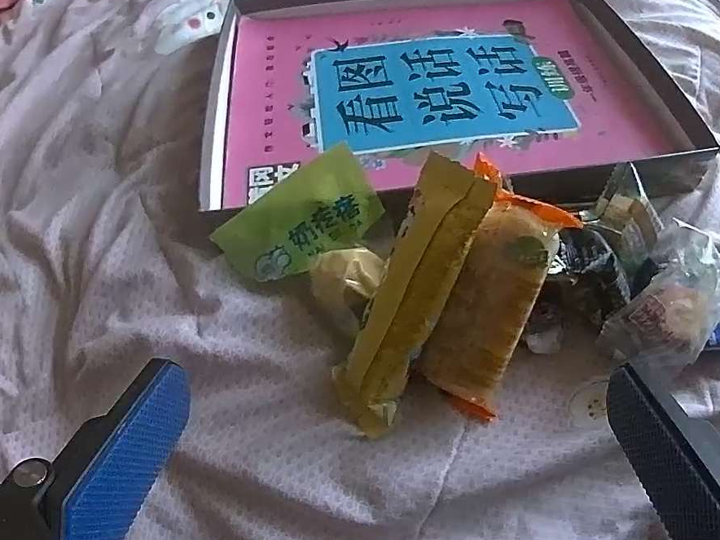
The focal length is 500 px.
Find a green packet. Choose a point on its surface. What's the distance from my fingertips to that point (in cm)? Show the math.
Where the fingertips would meet: at (403, 351), depth ~ 13.1 cm
Green packet: at (302, 226), depth ~ 23.3 cm
Forward = object depth - fingertip depth = 23.3 - 13.1 = 10.2 cm
Right of the fingertips ~ -4.8 cm
Down from the fingertips ~ -3.2 cm
Total distance = sqrt(forward**2 + right**2 + down**2) = sqrt(10.2**2 + (-4.8)**2 + (-3.2)**2) = 11.7 cm
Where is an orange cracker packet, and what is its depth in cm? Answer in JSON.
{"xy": [486, 305], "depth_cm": 19.3}
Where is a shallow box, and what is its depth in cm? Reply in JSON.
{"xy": [577, 84], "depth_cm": 34.3}
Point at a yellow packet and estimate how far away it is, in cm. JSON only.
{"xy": [407, 305], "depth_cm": 19.3}
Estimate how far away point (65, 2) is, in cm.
44.3
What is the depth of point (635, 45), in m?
0.340
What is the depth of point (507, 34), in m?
0.380
